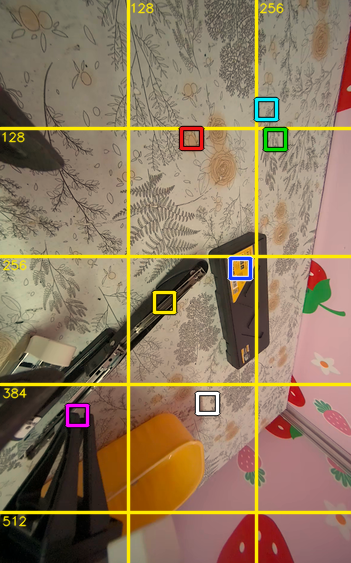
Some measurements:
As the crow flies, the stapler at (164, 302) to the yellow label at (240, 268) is 12.3 cm.
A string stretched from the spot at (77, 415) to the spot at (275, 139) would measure 41.0 cm.
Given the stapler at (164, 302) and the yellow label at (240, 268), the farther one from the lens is the yellow label.
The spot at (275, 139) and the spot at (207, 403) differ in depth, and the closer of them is the spot at (275, 139).
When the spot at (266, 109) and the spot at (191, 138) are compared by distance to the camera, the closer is the spot at (191, 138).
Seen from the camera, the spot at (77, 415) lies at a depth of 20.3 cm.
